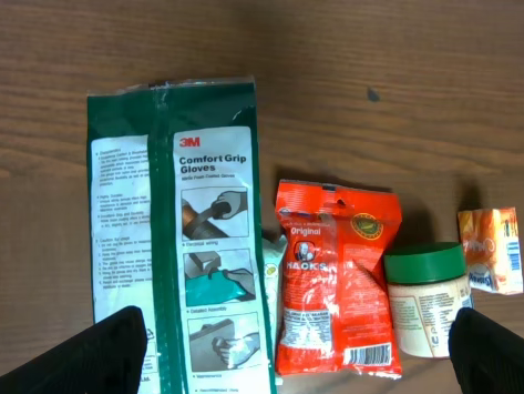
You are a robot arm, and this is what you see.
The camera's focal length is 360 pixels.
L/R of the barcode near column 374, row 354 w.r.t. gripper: Right
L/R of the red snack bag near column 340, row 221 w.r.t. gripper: Right
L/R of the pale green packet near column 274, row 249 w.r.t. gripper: Left
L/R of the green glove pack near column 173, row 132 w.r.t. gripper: Left
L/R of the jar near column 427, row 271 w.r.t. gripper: Right
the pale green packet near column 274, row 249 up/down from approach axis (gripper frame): Down: 91 mm
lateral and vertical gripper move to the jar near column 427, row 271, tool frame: Right: 103 mm, down: 101 mm
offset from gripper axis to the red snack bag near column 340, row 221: Right: 38 mm, down: 77 mm
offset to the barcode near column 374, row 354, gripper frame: Right: 67 mm, down: 174 mm, forward: 141 mm
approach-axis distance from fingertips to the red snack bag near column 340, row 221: 193 mm
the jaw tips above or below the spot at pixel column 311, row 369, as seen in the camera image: Above
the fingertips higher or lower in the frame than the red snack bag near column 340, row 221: Lower
